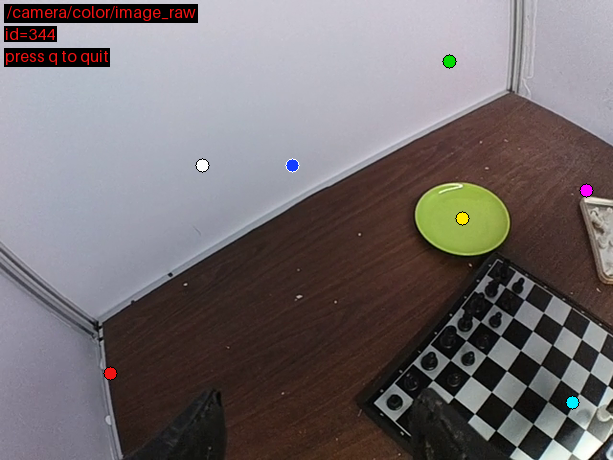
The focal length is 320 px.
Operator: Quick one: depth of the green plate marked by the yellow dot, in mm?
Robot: Roughly 469 mm.
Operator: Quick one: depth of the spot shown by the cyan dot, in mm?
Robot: Roughly 253 mm.
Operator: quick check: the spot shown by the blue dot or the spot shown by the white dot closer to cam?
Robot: The spot shown by the white dot.
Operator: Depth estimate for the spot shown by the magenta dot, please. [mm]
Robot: Roughly 442 mm.
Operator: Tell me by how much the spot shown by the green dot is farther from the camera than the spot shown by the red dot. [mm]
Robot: Roughly 140 mm.
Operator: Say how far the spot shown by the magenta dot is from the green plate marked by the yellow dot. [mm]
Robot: Roughly 275 mm.
